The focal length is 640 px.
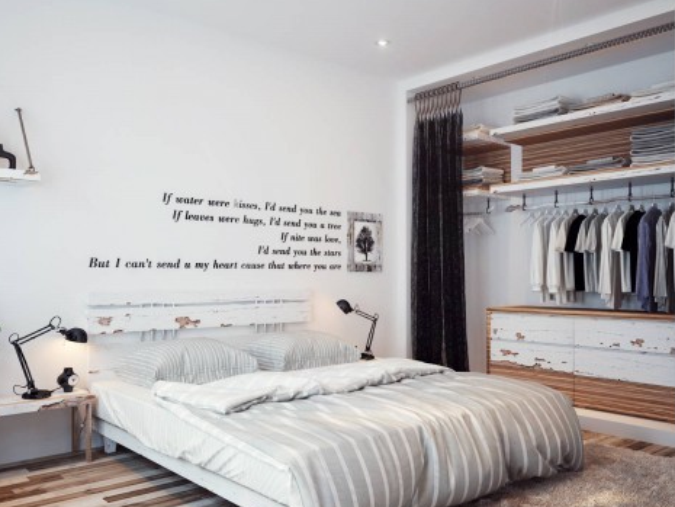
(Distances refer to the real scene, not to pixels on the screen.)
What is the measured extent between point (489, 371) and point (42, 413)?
3.29m

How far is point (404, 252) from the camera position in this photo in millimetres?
5559

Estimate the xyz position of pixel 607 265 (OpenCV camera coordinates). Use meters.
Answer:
(1.96, 0.09, 4.74)

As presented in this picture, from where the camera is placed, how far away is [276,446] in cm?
235

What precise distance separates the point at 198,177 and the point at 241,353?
48.5 inches

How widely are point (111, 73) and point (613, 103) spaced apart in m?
3.34

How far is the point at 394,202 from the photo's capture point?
5.59 meters

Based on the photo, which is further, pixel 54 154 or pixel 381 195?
pixel 381 195

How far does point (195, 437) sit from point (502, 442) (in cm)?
137

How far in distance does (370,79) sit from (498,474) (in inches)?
142

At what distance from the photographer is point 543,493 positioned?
3037 millimetres

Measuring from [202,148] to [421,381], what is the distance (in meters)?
2.12

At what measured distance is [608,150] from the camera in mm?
5088

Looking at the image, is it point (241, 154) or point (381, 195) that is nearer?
point (241, 154)

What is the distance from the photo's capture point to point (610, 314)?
446cm

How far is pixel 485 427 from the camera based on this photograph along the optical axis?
2.84 meters

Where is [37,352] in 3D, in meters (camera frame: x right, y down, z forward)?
(-1.71, 0.56, 3.59)

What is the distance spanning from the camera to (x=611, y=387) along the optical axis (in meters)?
4.45

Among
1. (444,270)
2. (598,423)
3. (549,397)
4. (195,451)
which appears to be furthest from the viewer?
(444,270)

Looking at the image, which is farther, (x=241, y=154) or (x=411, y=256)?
(x=411, y=256)

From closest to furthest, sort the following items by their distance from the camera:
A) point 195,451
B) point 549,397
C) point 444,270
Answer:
point 195,451
point 549,397
point 444,270

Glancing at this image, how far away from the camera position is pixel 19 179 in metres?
3.37

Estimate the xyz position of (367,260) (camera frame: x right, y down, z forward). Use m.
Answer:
(0.25, 0.06, 5.34)
